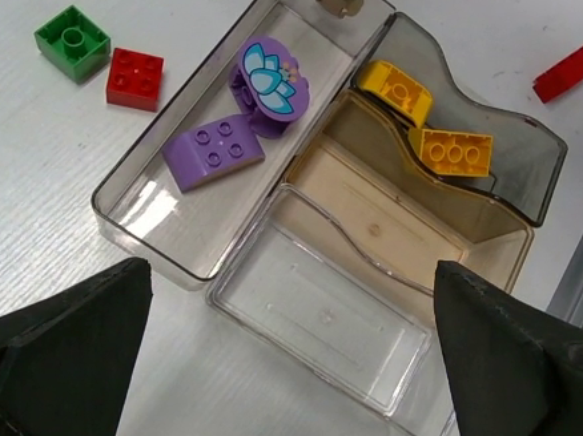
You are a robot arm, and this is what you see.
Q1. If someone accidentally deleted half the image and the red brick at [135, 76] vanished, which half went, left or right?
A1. left

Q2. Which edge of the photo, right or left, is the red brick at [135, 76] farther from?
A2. right

